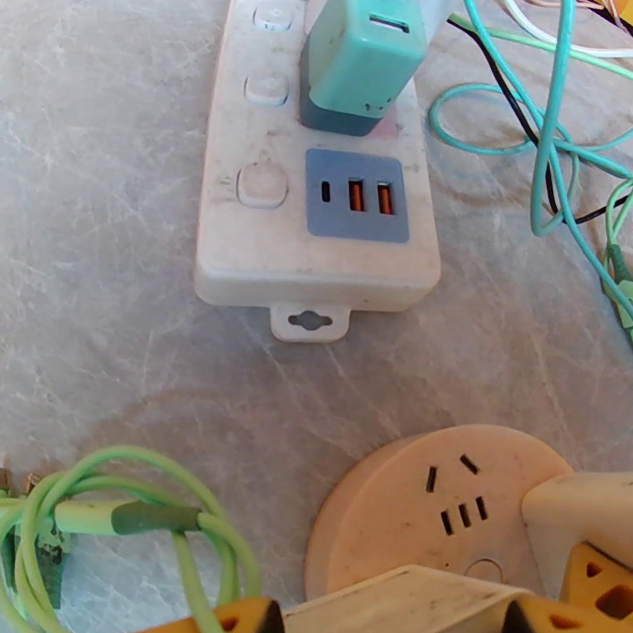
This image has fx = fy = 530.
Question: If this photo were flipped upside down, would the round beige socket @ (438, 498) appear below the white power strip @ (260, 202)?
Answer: no

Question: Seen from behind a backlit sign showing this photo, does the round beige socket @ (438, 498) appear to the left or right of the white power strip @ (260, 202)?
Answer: left

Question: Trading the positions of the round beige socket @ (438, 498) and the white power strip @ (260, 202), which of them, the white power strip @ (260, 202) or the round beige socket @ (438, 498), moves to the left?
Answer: the round beige socket

